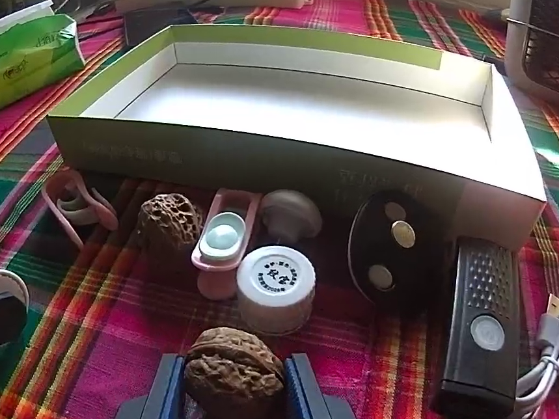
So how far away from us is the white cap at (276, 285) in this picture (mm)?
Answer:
About 130 mm.
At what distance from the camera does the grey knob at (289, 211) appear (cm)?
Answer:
About 15.0 cm.
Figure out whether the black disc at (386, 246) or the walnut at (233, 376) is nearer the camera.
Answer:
The walnut.
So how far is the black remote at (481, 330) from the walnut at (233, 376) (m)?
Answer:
About 0.079 m.
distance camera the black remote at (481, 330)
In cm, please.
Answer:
About 10.8 cm.
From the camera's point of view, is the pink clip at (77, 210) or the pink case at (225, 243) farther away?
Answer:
The pink clip.
